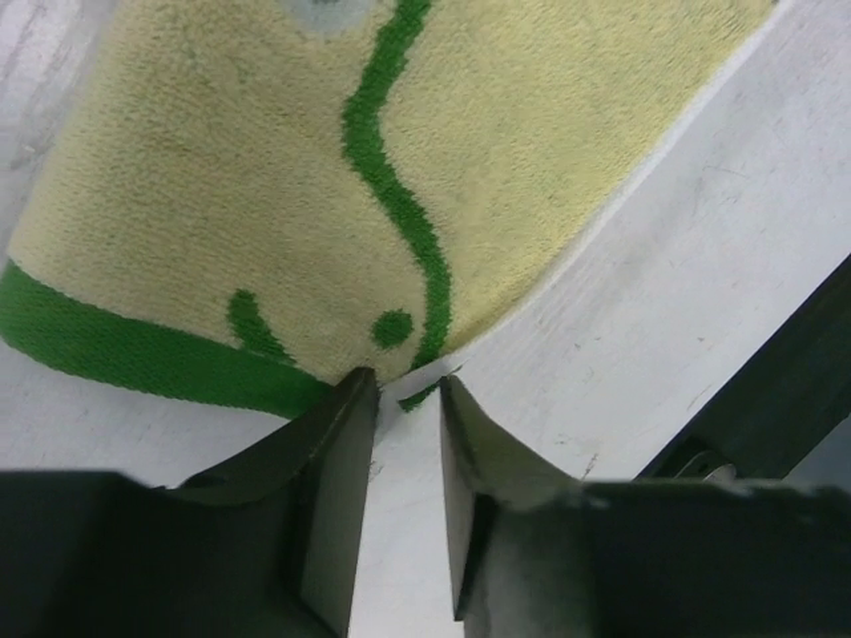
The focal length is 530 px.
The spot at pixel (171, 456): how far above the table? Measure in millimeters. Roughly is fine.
0
